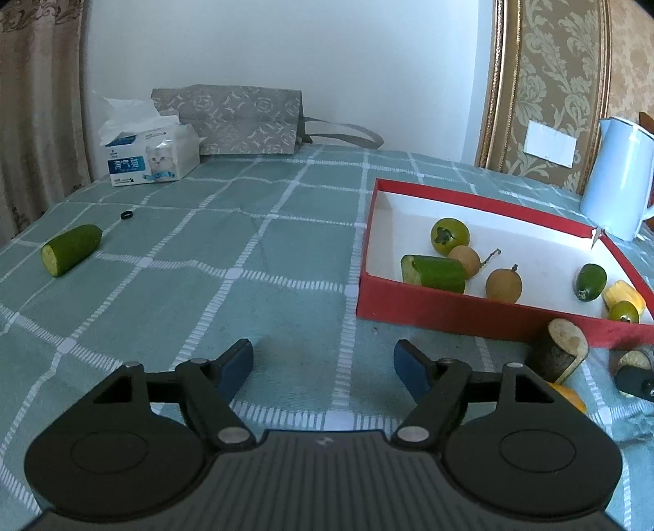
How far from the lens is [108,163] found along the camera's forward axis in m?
0.370

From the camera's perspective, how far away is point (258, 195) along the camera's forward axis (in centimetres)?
35.6

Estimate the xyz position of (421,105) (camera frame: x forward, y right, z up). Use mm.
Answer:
(684, 253, 434)

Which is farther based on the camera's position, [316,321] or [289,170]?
[289,170]

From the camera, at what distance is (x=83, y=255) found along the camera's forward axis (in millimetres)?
225

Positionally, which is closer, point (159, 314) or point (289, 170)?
point (159, 314)

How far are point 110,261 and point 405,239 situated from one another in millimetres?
277

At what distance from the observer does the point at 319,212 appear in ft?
1.064

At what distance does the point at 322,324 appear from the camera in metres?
0.189

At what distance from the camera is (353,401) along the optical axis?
143mm

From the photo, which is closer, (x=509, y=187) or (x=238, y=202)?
(x=238, y=202)

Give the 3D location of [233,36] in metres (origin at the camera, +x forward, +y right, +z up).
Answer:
(0.614, -0.245, 0.636)

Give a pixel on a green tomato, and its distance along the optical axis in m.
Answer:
(449, 236), 0.237 m

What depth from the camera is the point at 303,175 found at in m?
0.425

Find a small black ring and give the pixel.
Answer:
(128, 215)

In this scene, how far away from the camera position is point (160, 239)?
26.3 centimetres

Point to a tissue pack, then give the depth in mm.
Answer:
(151, 157), 371 mm

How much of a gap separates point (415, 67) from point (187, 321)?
0.782 meters

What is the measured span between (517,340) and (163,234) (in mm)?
318

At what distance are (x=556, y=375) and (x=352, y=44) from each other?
800 millimetres

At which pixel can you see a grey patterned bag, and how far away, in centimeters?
[241,118], 47.1 centimeters
